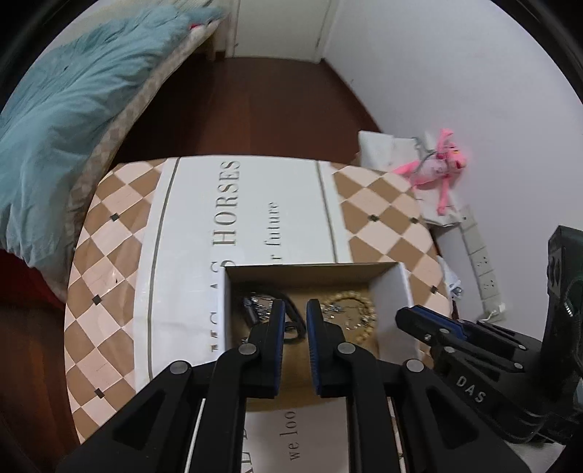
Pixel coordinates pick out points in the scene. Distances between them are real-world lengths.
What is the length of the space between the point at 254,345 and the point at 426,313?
0.484 feet

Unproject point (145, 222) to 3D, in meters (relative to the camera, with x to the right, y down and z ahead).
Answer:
(-0.198, -0.034, 0.251)

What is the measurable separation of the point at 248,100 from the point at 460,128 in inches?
46.02

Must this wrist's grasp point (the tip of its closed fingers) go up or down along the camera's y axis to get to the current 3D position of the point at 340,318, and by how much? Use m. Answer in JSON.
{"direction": "down", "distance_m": 0.049}

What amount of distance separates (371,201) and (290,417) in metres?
0.32

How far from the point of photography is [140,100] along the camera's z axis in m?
0.40

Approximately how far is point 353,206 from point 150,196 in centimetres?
30.4

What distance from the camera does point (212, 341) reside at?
0.697 feet

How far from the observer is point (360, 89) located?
1218 mm

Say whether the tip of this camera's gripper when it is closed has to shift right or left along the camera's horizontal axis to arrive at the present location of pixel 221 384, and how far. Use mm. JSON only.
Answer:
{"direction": "left", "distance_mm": 22}

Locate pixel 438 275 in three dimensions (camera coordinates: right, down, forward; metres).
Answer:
(0.234, 0.046, 0.304)

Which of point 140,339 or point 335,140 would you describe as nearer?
point 140,339

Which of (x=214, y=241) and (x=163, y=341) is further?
(x=214, y=241)

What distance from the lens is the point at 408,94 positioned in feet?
2.67

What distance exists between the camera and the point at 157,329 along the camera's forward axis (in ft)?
0.67

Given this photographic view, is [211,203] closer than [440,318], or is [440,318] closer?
[440,318]

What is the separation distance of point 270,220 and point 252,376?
23.4 cm

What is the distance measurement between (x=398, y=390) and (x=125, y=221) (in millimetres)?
338

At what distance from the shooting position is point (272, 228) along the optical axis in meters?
0.28

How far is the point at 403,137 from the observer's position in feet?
3.07

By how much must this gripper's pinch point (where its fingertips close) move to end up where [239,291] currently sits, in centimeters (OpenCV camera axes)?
(-5.7, 1.2, 9.8)

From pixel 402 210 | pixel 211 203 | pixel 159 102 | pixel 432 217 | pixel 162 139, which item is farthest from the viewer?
pixel 159 102

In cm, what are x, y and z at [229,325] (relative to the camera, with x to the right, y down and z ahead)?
(-5.9, 7.2, 19.1)

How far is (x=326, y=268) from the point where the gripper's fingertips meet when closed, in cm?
8.1

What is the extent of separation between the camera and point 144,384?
171mm

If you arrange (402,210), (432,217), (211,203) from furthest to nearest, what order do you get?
(432,217)
(402,210)
(211,203)

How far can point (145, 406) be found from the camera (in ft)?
0.14
